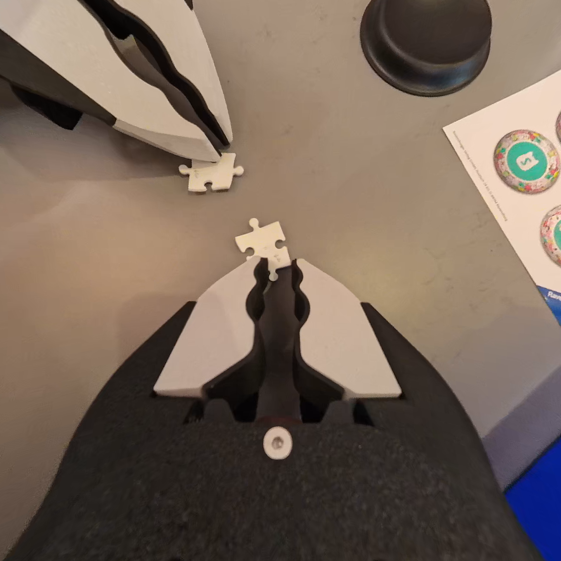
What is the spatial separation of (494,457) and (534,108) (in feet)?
0.75

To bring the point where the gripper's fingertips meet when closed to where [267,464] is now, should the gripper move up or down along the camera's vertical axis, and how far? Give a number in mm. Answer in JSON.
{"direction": "down", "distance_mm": 46}

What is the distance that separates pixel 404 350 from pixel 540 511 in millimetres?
139

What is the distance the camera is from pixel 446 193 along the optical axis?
0.16m

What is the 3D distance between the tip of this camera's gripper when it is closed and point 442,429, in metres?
0.11

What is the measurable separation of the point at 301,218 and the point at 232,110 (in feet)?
0.28

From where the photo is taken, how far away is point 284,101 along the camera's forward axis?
0.16 m

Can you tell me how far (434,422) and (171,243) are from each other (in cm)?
15.1

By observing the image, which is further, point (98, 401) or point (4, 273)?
point (4, 273)

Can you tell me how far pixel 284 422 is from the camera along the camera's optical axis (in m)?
0.14

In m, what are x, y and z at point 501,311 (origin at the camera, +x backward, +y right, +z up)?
(-0.148, 0.139, -0.020)

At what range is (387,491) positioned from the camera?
0.141ft

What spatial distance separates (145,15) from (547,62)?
0.26 meters

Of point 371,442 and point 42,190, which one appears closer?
point 371,442

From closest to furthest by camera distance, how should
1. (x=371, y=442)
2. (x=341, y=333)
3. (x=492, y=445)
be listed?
(x=371, y=442) → (x=341, y=333) → (x=492, y=445)

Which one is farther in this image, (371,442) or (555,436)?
(555,436)

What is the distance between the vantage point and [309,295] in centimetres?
9.7

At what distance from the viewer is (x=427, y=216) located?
154mm

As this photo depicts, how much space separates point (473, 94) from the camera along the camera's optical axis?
0.16 meters

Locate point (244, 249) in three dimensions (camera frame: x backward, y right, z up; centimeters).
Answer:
(-14.7, -2.3, 1.9)

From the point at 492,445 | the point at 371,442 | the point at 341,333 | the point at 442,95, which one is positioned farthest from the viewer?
the point at 442,95

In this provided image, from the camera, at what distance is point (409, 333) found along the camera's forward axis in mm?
145

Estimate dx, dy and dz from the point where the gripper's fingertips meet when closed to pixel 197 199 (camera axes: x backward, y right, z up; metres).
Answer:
(-0.008, -0.052, 0.041)

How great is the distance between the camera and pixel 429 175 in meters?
0.16

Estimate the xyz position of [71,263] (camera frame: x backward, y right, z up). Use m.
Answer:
(-0.144, -0.128, 0.011)

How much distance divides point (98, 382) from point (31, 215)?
111mm

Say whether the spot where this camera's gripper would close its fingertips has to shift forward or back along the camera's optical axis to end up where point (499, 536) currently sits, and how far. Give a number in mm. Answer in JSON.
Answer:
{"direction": "back", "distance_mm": 102}
